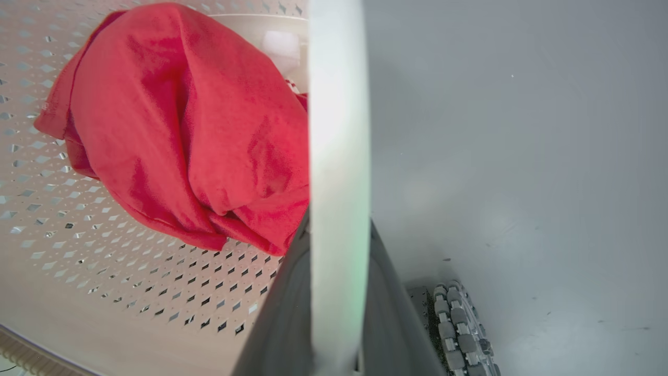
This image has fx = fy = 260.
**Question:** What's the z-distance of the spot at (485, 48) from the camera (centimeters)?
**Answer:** About 36.7 cm.

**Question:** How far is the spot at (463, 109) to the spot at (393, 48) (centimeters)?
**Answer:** About 14.3 cm.

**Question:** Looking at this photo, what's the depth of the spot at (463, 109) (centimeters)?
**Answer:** About 39.1 cm.

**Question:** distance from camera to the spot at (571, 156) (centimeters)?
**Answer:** About 36.3 cm.

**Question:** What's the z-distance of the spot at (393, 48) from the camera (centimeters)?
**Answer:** About 39.4 cm.

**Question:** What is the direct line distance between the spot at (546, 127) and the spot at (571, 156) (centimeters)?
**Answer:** About 5.8 cm.

